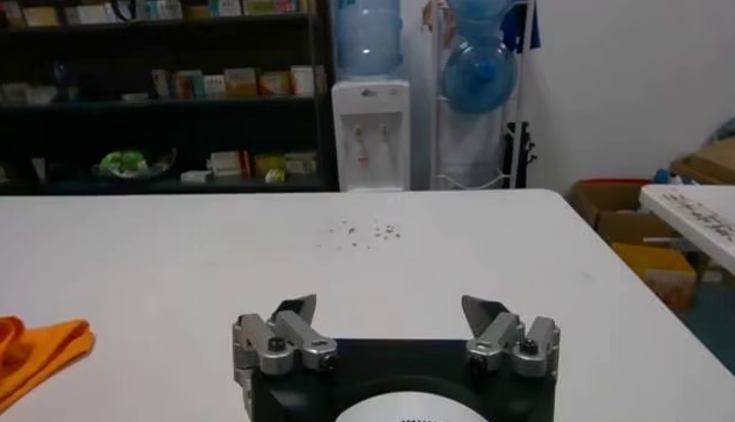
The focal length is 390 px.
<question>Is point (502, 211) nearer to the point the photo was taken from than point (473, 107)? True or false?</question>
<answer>True</answer>
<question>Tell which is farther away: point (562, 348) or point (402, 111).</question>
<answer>point (402, 111)</answer>
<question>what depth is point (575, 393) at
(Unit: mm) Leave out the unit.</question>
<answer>289</answer>
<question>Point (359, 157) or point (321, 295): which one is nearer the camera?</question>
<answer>point (321, 295)</answer>
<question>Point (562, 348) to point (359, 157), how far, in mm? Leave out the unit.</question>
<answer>1294</answer>
